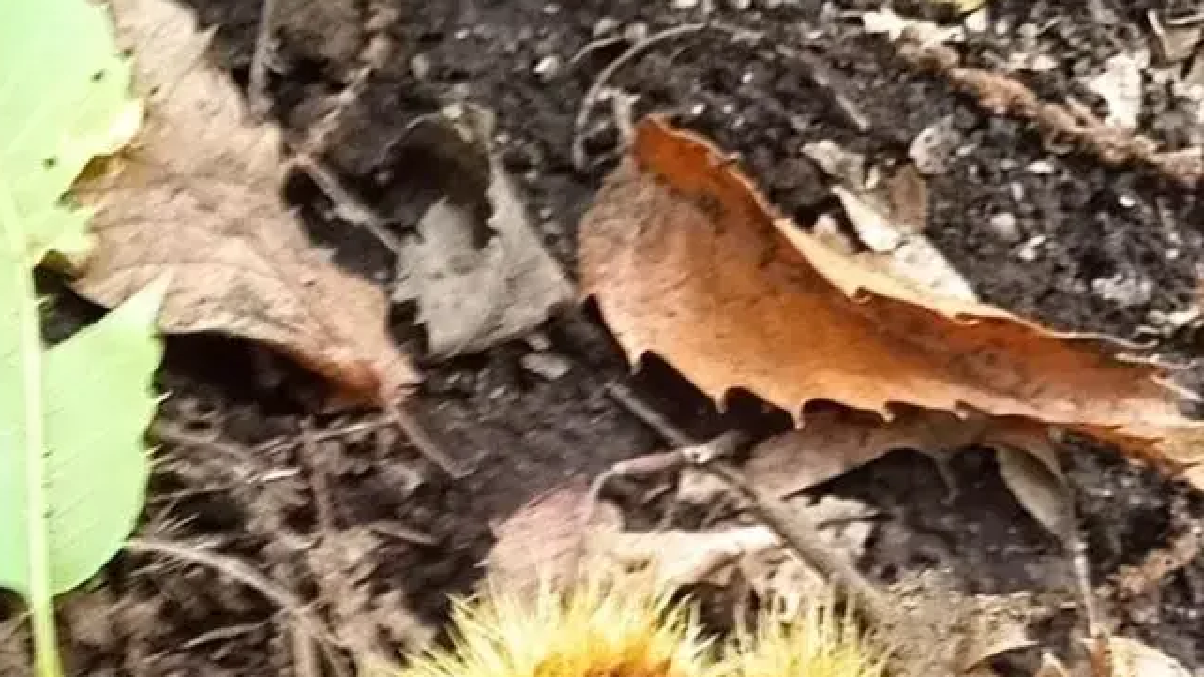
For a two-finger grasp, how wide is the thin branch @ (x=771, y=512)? 0.3 cm.
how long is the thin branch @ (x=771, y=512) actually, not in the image 3.6 cm.
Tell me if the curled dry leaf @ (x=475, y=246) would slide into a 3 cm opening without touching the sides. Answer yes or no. Yes.
